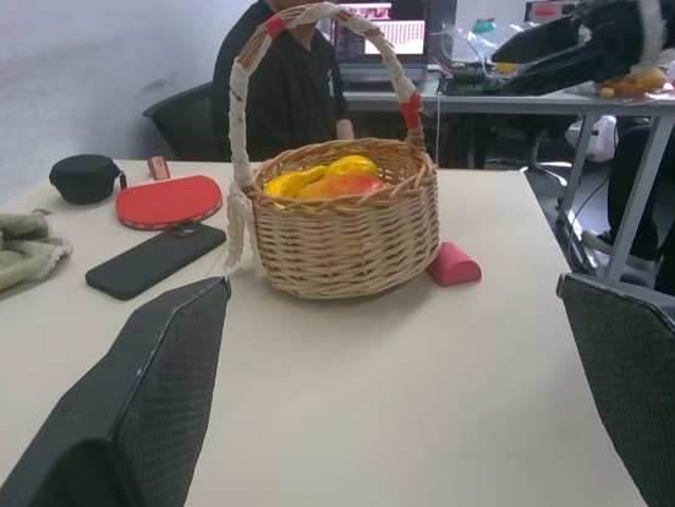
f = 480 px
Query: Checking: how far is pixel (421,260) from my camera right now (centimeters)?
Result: 46.7 centimeters
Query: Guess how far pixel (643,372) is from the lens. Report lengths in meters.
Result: 0.075 meters
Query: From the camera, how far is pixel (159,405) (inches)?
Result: 2.6 inches
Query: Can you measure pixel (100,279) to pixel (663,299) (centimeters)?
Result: 52.8 centimeters
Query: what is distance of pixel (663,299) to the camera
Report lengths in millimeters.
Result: 77 millimeters
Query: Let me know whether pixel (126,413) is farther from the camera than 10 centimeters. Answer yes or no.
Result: no
